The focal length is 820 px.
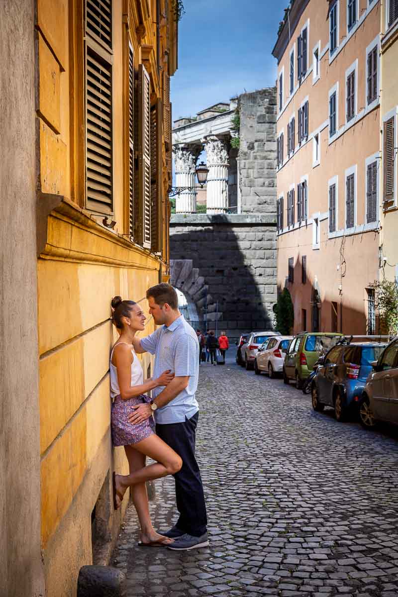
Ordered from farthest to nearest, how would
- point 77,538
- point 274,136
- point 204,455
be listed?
point 274,136
point 204,455
point 77,538

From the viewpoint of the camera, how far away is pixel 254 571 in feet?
17.9

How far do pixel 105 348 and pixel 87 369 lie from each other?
3.46 feet

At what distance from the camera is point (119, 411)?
568cm

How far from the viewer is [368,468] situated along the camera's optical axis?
9.23 m

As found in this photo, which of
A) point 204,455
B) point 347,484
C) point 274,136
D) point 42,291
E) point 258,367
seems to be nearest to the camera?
point 42,291

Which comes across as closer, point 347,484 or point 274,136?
point 347,484

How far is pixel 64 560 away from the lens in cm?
350

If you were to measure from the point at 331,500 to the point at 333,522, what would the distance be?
34.5 inches

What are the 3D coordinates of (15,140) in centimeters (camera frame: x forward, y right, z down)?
(257, -58, -50)

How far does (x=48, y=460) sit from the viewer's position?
3098 millimetres

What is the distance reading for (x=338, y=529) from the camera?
651 centimetres

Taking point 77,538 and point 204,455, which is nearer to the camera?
point 77,538

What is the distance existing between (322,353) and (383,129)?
6.05 metres

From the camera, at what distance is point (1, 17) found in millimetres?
2336

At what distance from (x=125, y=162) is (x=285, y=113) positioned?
32.8 meters

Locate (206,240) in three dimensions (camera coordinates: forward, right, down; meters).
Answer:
(41.50, 0.39, -2.97)

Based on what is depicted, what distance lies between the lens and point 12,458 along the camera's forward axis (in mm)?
2490

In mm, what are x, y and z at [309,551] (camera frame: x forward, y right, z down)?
(5883, 798, 1825)

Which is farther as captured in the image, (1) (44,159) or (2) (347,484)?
(2) (347,484)

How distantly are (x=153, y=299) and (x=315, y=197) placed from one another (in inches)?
1011

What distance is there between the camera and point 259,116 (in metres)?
42.6

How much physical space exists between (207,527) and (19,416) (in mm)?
4386
